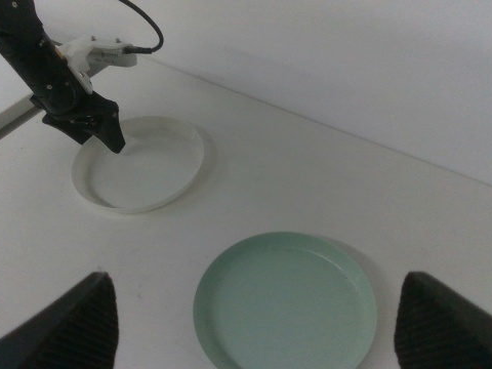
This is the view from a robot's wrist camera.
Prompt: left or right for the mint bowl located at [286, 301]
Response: right

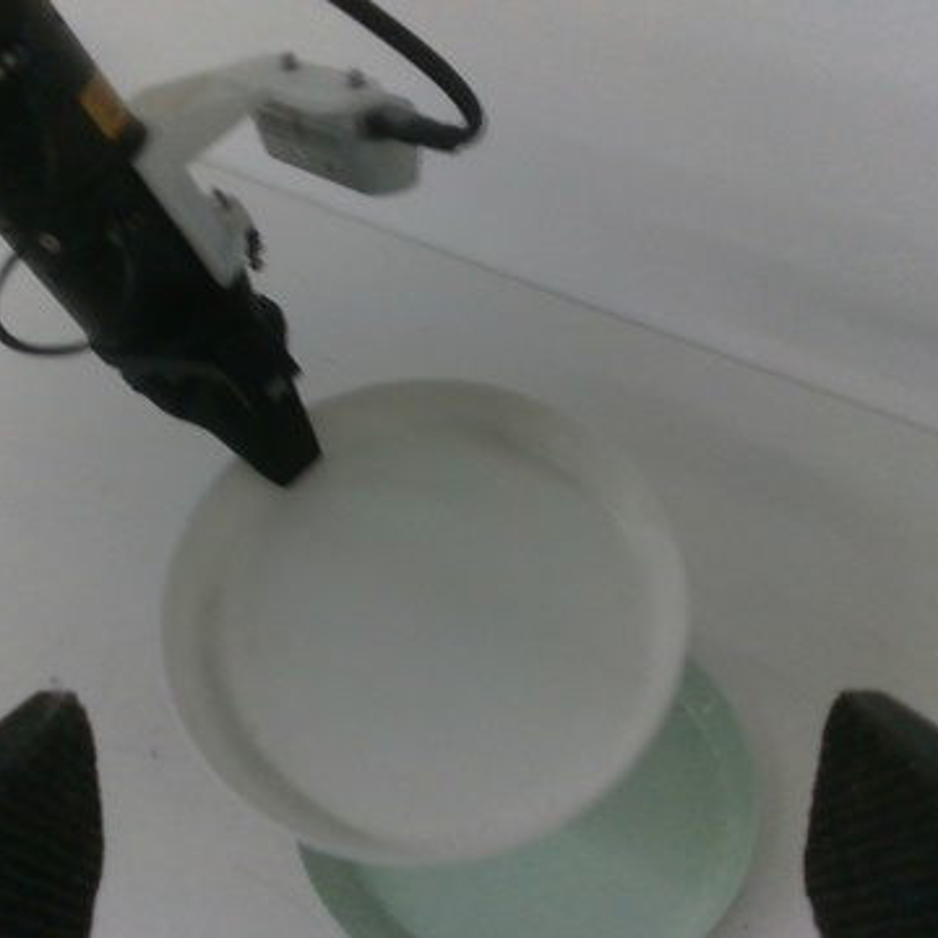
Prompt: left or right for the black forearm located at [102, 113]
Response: left

